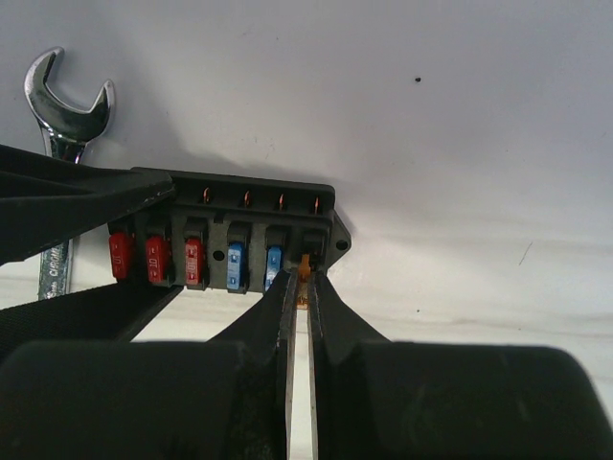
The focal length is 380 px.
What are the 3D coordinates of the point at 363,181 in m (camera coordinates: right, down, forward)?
(0.025, -0.023, 0.171)

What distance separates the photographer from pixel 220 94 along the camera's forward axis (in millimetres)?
156

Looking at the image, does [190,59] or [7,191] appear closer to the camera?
[7,191]

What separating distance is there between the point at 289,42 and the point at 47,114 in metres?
0.105

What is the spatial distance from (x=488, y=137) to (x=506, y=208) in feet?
0.119

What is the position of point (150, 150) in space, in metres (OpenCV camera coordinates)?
(-0.071, -0.037, 0.168)

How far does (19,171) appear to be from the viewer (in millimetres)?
126

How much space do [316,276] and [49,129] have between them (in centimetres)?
13.0

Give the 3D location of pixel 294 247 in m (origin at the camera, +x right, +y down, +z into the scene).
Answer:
(-0.006, 0.006, 0.154)

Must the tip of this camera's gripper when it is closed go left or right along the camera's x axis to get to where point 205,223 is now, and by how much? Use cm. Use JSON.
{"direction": "left", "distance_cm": 3.6}

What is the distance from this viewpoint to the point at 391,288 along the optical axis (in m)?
0.198

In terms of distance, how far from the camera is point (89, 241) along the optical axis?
0.190 meters

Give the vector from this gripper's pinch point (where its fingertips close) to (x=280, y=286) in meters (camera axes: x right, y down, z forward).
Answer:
(-0.004, -0.001, -0.029)

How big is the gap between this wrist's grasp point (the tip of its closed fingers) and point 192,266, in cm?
4.2

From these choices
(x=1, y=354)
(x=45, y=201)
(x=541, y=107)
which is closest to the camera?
(x=45, y=201)

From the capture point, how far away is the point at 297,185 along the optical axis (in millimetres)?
167

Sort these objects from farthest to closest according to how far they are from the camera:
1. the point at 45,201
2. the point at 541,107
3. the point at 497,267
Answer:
the point at 497,267 → the point at 541,107 → the point at 45,201

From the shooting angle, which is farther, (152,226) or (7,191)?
(152,226)

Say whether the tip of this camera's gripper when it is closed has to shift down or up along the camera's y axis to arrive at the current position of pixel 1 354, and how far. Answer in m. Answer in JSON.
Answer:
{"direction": "down", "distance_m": 0.025}

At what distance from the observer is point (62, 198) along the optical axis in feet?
0.380

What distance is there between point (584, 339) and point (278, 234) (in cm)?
18.8

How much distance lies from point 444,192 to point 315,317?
0.106 meters

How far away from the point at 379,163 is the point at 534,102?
0.220ft

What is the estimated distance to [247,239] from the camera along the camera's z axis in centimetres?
15.0

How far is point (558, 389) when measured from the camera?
3.1 cm

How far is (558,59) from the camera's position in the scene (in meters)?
0.145

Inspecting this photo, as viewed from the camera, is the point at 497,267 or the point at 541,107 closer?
the point at 541,107
